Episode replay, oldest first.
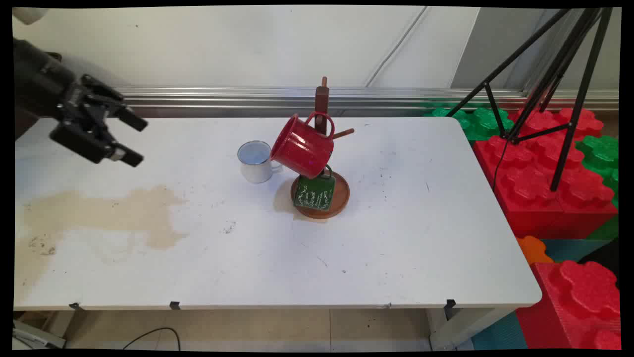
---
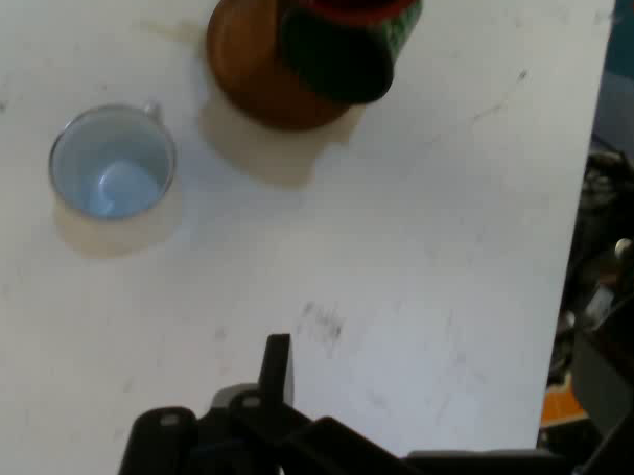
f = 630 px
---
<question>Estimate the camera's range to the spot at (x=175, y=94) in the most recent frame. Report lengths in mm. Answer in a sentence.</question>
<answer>The distance from the camera to the spot at (x=175, y=94) in the most recent frame is 560 millimeters.</answer>
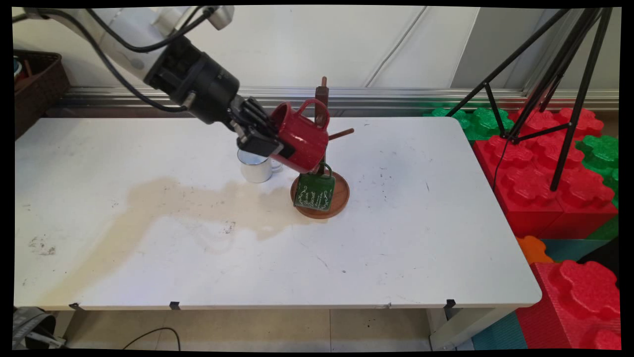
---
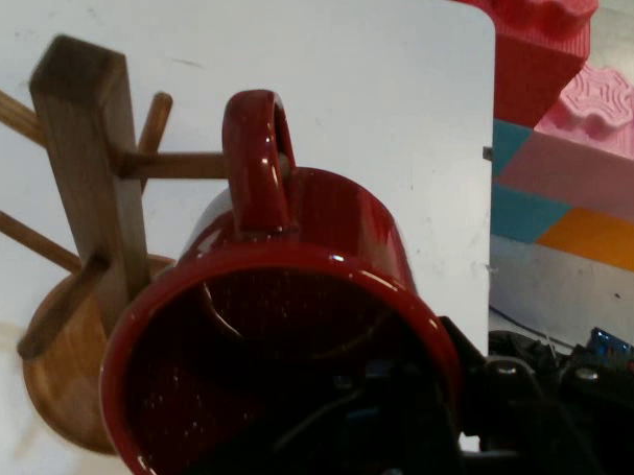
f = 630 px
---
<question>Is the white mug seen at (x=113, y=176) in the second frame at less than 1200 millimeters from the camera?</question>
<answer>yes</answer>
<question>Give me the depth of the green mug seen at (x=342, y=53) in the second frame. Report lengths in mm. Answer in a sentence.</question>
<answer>In camera coordinates, the green mug seen at (x=342, y=53) in the second frame has a depth of 486 millimeters.</answer>
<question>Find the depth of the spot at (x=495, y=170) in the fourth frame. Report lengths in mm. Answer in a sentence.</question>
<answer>The spot at (x=495, y=170) in the fourth frame appears at a camera distance of 1082 millimeters.</answer>
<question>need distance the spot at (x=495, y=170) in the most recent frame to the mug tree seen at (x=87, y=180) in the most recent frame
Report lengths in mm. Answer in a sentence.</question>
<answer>Taking depth into account, the spot at (x=495, y=170) in the most recent frame and the mug tree seen at (x=87, y=180) in the most recent frame are 942 millimeters apart.</answer>
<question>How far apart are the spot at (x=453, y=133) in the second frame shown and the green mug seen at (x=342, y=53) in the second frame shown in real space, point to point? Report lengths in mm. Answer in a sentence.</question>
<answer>The segment joining the spot at (x=453, y=133) in the second frame shown and the green mug seen at (x=342, y=53) in the second frame shown has a length of 136 millimeters.</answer>
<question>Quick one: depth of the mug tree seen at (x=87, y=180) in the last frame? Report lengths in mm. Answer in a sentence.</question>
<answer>The mug tree seen at (x=87, y=180) in the last frame lies at roughly 228 millimeters from the camera.</answer>
